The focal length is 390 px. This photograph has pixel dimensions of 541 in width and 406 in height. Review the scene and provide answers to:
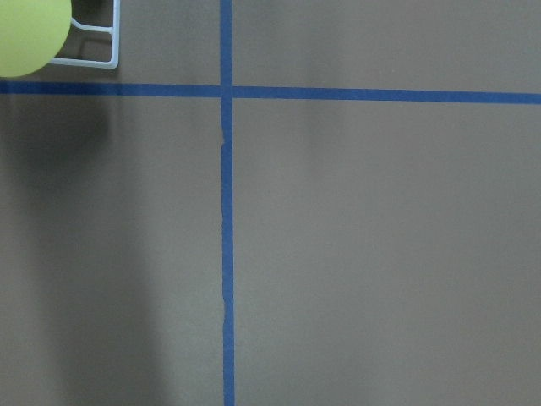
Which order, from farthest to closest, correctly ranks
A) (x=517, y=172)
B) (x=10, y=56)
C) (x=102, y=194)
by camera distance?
1. (x=517, y=172)
2. (x=102, y=194)
3. (x=10, y=56)

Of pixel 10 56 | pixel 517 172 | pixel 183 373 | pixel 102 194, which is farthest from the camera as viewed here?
pixel 517 172

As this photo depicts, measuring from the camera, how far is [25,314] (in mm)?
328

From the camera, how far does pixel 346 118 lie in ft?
1.143

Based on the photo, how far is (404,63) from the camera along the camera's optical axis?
1.151 ft

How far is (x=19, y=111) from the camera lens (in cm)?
31.3

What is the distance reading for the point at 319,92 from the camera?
34.2cm

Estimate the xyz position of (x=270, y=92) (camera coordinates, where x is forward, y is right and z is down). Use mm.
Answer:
(337, -1, -94)

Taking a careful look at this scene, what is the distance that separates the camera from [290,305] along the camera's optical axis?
1.175 ft

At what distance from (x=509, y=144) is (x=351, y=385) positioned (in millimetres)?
275

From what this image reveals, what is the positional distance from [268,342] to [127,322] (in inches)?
4.97

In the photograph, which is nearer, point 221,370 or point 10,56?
point 10,56

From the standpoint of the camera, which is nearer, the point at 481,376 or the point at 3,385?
the point at 3,385

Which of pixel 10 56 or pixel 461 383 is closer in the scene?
pixel 10 56

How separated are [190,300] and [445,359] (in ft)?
0.837

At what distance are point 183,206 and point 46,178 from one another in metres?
0.113

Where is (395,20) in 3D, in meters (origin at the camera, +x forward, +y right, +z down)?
(0.346, 0.110, -0.160)

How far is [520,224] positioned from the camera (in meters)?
0.381

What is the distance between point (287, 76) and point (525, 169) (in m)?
0.246

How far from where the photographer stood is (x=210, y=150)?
336 millimetres

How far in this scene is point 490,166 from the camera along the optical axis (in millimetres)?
371

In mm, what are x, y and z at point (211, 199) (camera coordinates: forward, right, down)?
(340, -52, -2)

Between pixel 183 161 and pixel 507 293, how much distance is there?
0.338 meters
